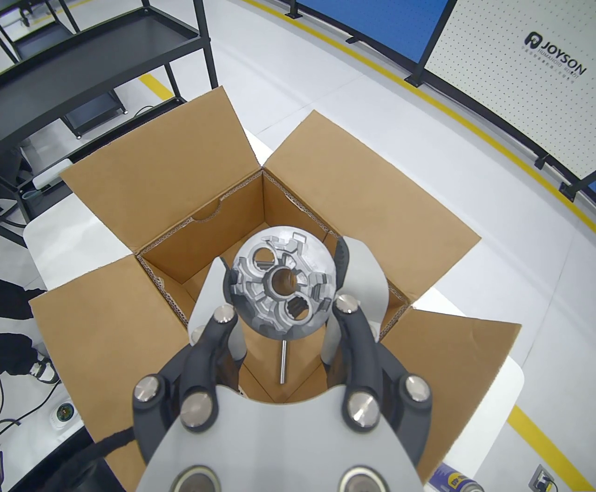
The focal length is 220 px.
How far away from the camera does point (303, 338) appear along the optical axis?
0.409 metres

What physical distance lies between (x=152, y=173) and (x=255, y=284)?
0.255 meters

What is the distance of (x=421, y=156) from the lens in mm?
1483

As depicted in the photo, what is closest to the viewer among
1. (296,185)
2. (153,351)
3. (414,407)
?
(414,407)

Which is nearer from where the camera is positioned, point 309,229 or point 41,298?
point 41,298

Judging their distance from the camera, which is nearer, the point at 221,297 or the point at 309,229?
the point at 221,297

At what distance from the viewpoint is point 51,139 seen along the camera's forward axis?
133.1cm

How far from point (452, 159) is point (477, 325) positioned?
5.747 feet

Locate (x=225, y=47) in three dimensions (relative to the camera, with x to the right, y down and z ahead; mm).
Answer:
(-559, -1788, 1864)

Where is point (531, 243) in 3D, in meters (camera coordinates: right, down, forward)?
(1.475, -0.048, 1.267)

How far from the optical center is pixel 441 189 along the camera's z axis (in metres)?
1.382

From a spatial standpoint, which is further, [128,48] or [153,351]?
[128,48]

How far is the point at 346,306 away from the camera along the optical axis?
86 mm

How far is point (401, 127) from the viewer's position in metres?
1.581

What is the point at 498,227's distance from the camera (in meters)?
1.296

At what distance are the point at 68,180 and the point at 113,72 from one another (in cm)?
52.0

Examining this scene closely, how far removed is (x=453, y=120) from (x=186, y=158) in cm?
216.1

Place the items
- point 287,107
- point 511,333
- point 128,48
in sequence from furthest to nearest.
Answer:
1. point 287,107
2. point 128,48
3. point 511,333

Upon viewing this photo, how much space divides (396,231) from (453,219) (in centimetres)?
7.3

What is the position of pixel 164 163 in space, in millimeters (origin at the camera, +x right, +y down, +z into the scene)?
(-159, -110, 282)

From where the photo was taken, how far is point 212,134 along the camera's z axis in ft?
0.987

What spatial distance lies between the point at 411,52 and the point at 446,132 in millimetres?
784

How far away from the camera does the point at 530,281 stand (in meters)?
1.173
